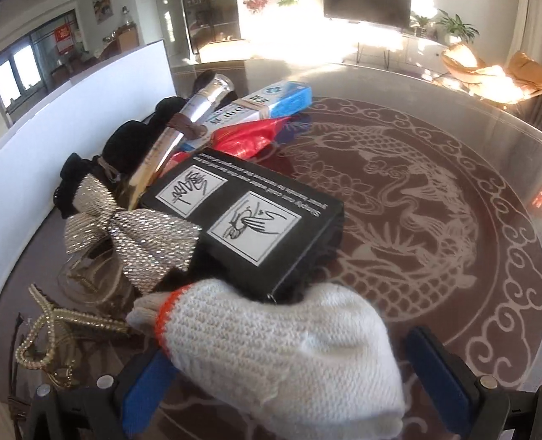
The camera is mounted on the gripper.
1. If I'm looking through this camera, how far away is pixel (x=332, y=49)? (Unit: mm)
2201 mm
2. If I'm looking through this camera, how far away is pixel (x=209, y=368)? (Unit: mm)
71 mm
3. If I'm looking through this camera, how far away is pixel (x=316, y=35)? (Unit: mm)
2185 mm
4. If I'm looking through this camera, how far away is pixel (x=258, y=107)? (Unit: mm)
213 mm
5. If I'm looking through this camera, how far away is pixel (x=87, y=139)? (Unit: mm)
223 mm
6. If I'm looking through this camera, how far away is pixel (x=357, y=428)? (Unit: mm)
53 mm
